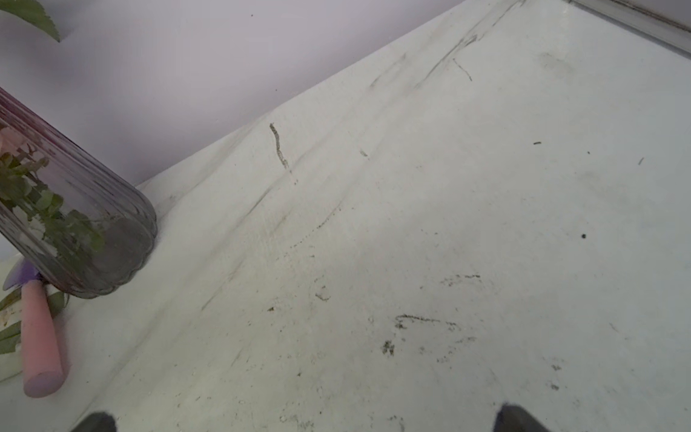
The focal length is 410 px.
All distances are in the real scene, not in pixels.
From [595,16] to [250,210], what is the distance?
1.041 feet

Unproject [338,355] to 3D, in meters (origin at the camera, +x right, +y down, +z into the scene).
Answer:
(-0.006, 0.077, 0.247)

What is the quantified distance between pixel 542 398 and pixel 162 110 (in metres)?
0.384

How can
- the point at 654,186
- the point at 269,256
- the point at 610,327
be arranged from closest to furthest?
the point at 610,327 < the point at 654,186 < the point at 269,256

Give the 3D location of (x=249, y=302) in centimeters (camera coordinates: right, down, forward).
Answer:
(-7.0, 5.7, 28.9)

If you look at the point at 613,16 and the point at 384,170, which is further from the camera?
the point at 613,16

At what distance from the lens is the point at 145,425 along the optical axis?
25.8 cm

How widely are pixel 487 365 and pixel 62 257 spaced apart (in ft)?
0.999

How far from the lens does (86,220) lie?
11.77 inches

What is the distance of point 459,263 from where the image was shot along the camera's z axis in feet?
0.849

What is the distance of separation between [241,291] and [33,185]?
0.167 m

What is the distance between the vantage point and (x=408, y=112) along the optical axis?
0.351m

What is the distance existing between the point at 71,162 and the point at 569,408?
1.130 feet

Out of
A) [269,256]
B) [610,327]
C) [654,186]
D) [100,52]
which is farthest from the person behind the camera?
[100,52]

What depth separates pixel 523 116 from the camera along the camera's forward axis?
310mm

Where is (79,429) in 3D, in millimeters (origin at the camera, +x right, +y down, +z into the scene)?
(-56, 42, 81)

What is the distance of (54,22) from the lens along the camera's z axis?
0.322 m

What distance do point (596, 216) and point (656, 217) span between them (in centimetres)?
2.6

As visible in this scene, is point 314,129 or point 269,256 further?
point 314,129

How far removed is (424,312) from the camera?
247 mm

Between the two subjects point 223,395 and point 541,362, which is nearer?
point 541,362

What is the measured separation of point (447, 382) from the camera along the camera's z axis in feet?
0.730

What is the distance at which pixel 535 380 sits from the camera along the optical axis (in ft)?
0.694
